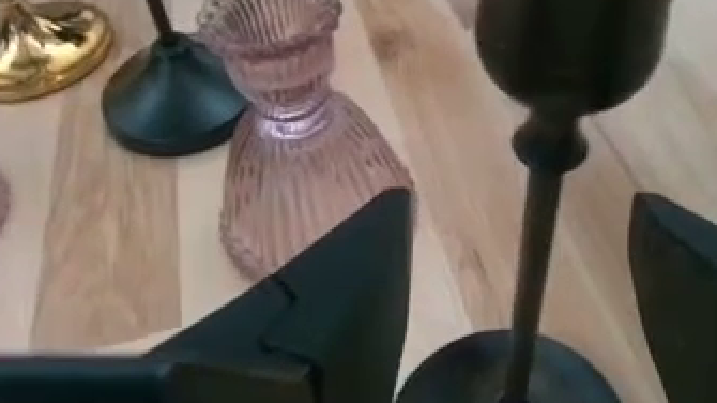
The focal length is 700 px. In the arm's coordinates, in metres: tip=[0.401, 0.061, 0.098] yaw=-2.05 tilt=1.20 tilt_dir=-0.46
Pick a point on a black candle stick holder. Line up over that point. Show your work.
Black candle stick holder: at (563, 97)
Where the gripper would land: (523, 217)
Error right in the image ~ 0.004 m
Error up in the image ~ -0.007 m (as if seen from straight overhead; perspective puts the point's pixel above the landing spot)
Image right, in the arm's axes = (cos(yaw), sin(yaw)) = (cos(-2.05), sin(-2.05)) = (-0.461, -0.887)
Image up, in the arm's axes = (-sin(yaw), cos(yaw)) = (0.887, -0.461)
Move = error right * image right + error up * image up = 0.004 * (-0.461, -0.887) + (-0.007) * (0.887, -0.461) = (-0.008, 0.000) m
Target = tip + move = (0.401, 0.061) + (-0.008, 0.000) = (0.393, 0.061) m
Distance to move = sqrt((-0.008)**2 + 0.000**2) = 0.008 m
Lined up to begin with (within 0.02 m)? 0.008 < 0.02, so yes
